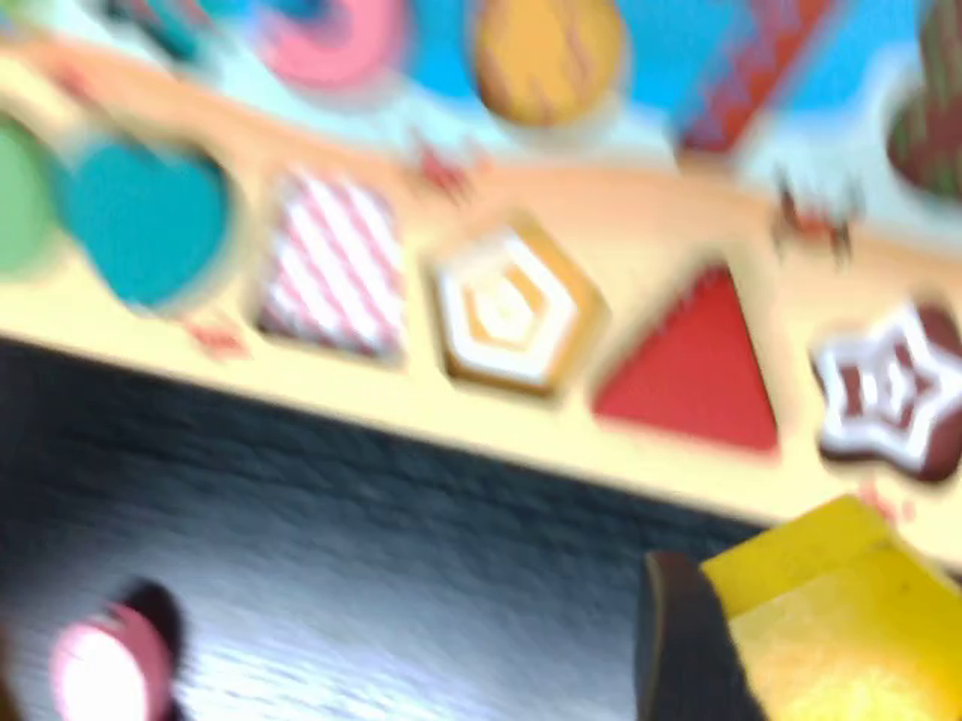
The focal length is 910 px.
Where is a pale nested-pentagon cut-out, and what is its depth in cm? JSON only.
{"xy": [519, 308], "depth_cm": 18.9}
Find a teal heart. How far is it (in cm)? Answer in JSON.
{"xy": [145, 209], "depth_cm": 20.0}
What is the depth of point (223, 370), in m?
0.206
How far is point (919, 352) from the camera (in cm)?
17.3
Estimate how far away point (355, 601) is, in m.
0.214
